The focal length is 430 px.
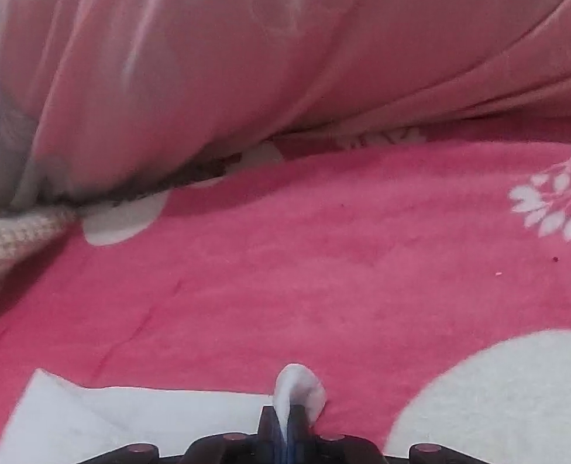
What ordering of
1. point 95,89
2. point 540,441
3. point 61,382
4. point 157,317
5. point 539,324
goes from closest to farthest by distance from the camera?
point 540,441 < point 539,324 < point 61,382 < point 157,317 < point 95,89

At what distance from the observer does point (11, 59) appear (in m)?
0.26

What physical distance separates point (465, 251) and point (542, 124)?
0.14 m

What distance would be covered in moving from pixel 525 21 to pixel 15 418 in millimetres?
347

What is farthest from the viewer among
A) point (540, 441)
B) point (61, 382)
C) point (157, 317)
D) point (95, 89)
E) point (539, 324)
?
point (95, 89)

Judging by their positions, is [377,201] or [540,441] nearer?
[540,441]

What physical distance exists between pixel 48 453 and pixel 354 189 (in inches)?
8.69

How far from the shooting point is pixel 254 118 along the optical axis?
29.8cm

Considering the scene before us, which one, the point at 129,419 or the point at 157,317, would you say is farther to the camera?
the point at 157,317

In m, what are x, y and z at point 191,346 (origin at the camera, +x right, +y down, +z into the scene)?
(-0.046, 0.054, 0.203)

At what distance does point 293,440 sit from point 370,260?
0.13m

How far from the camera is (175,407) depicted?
168 millimetres

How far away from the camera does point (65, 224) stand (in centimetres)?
36.5

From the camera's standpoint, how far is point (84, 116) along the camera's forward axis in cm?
28.5

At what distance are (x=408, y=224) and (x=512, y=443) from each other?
13.1 centimetres

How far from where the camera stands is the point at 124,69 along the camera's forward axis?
255 millimetres

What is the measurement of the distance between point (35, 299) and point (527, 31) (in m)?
0.39

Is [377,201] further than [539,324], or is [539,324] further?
[377,201]

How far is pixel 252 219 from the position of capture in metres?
0.28

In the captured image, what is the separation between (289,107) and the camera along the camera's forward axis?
289mm

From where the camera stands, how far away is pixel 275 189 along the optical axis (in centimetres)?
29.8

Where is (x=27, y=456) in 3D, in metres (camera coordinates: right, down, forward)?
(-0.119, 0.096, 0.156)

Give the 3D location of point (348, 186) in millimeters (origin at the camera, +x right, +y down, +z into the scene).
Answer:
(39, -29, 272)
